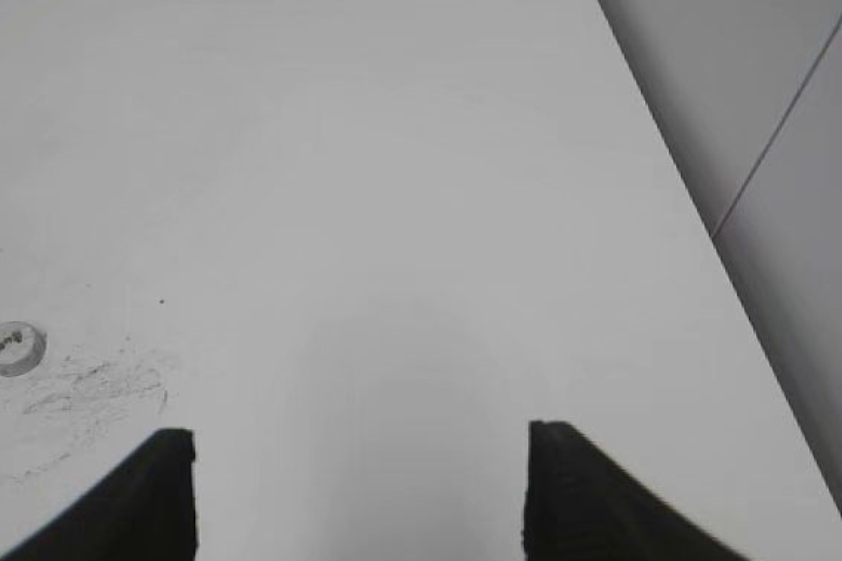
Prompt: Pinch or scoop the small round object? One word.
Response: Pinch

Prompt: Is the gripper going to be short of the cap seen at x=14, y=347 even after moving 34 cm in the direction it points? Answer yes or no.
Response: No.

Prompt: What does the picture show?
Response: A mostly bare, pale surface with dark scuff marks and a small round object at the left edge, seen above two dark gripper fingers.

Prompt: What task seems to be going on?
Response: Unclear; the gripper is open and empty

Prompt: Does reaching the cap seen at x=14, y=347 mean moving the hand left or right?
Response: Left.

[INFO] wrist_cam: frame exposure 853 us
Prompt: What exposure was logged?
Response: The logged exposure was 853 us.

